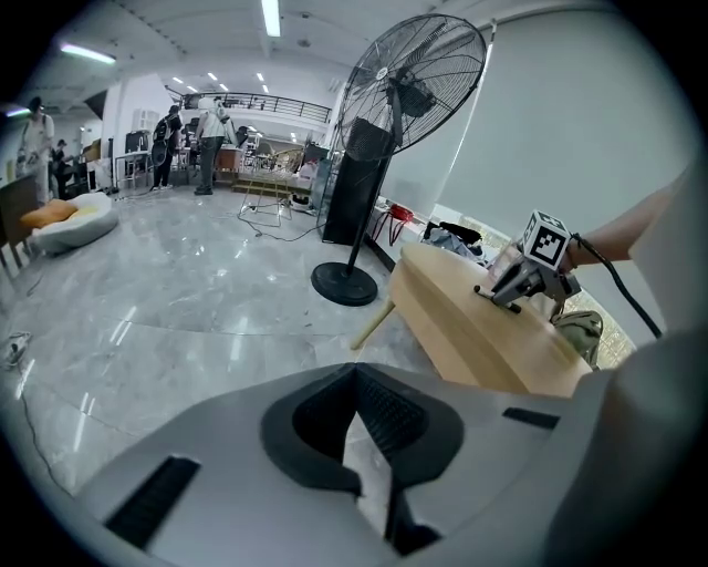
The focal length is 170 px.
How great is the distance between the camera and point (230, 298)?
0.651m

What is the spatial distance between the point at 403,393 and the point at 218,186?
3851 millimetres

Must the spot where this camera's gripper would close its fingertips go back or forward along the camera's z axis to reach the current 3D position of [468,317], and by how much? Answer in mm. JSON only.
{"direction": "forward", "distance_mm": 108}

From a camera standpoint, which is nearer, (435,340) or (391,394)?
(391,394)

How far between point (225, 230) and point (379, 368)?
1.583m

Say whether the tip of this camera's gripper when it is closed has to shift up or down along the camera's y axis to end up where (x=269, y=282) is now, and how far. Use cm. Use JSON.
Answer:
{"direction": "up", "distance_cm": 4.9}

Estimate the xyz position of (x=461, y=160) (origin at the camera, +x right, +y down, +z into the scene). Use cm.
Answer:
(75.5, -84.9, 88.4)

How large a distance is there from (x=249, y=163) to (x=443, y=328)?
194.68 inches

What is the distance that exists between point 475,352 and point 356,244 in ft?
2.494

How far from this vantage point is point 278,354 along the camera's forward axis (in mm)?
525

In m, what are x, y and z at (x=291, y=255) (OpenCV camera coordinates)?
(-0.433, -0.189, 1.126)

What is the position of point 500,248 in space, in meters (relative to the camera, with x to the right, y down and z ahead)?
(0.803, -0.183, 0.727)

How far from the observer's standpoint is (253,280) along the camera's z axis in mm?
797

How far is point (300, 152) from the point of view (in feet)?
11.239

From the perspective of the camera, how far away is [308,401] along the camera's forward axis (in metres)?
0.064

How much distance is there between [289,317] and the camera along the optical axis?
2.234ft

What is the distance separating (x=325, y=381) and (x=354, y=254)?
2.847 feet

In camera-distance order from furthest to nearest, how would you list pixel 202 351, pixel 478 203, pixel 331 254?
pixel 331 254, pixel 478 203, pixel 202 351

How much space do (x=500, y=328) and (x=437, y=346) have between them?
12.3cm

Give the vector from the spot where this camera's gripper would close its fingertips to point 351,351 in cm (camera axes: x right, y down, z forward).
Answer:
(-1.5, 22.1, 52.0)

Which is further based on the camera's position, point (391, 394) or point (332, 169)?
point (332, 169)

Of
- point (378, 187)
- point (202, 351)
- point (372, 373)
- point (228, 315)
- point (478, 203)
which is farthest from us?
point (478, 203)

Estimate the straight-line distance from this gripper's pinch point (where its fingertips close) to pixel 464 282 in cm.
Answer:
31.4

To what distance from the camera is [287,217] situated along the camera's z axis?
1825mm

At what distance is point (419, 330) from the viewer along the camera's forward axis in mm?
347

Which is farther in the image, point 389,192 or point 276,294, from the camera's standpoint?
point 389,192

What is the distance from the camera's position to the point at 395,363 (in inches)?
24.96
